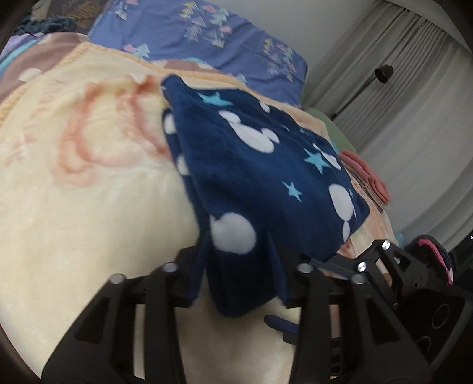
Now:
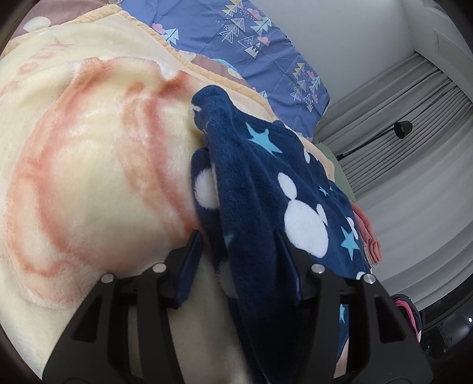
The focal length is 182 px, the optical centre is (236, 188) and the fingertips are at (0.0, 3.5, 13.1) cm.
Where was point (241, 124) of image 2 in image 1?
[193, 93]
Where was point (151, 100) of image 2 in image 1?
[131, 96]
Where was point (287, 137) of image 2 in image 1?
[239, 95]
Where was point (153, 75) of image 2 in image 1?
[130, 83]
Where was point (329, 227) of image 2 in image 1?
[283, 145]
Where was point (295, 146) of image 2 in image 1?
[248, 100]
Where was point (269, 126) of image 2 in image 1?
[221, 91]
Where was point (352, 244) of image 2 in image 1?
[320, 162]
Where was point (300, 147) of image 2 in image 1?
[255, 101]
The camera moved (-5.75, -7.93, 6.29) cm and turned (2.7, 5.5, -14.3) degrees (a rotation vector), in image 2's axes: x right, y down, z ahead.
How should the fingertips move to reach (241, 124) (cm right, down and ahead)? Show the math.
Same point in image 1: (193, 93)
Lens distortion: too large to triangulate
Depth ~ 17.6 cm
Right of the camera ~ 0.5 cm
Down from the camera ~ -6.5 cm
Offset = (right, down, depth) - fingertips = (0.5, -6.5, 17.6) - (0.0, 3.5, 13.1) = (0.5, -10.0, 4.5) cm
Is that point where the fingertips would close? no
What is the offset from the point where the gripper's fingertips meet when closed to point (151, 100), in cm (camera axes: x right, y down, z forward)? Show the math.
Same point in image 1: (131, 96)
Lens distortion: too large to triangulate
Depth ~ 13.7 cm
Right of the camera ~ -7.7 cm
Down from the camera ~ -8.0 cm
Offset = (right, down, depth) - fingertips = (-7.7, -8.0, 13.7) - (0.0, 3.5, 13.1) = (-7.7, -11.5, 0.6) cm
Is that point where the fingertips would close? no
